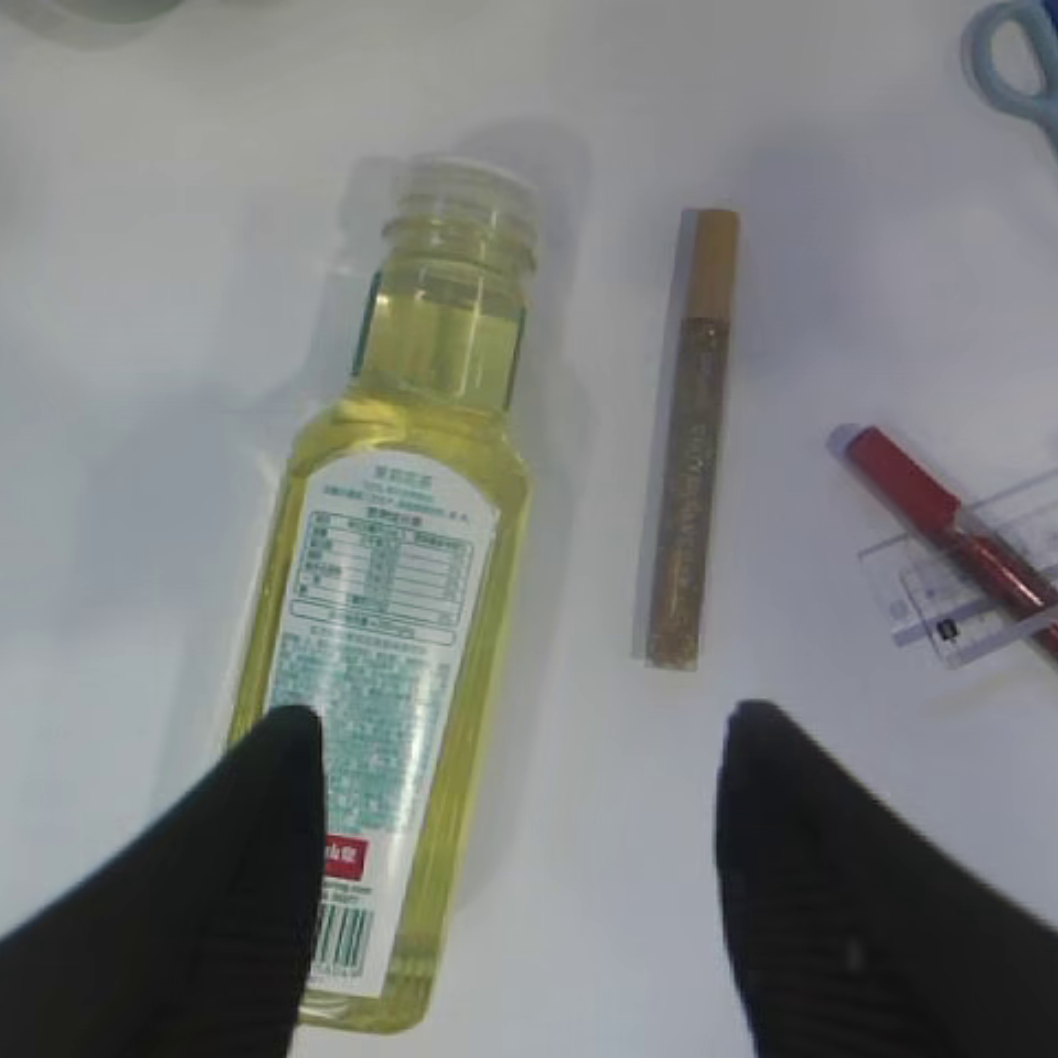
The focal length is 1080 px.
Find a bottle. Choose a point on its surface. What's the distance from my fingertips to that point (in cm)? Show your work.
Where the fingertips would meet: pixel (524, 779), depth ≈ 12.0 cm
Bottle: pixel (402, 505), depth ≈ 24.4 cm
Forward = object depth − fingertip depth = 24.4 − 12.0 = 12.4 cm
Right of the fingertips ≈ -2.5 cm
Down from the fingertips ≈ -2.9 cm
Total distance = √(forward² + right² + down²) = √(12.4² + (-2.5)² + (-2.9)²) = 13.0 cm
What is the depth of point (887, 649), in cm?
31.4
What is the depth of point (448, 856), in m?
0.250
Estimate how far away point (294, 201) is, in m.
0.311
